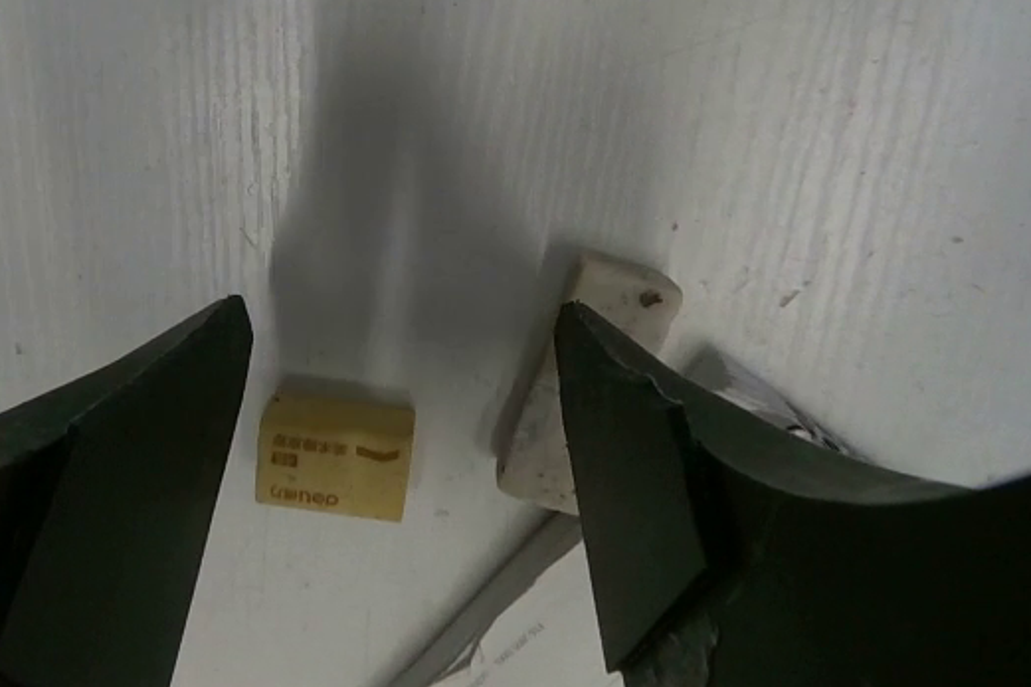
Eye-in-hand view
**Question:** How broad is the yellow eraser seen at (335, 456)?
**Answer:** Around 3.2 centimetres.

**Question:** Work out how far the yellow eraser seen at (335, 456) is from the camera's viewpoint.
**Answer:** Around 16.3 centimetres.

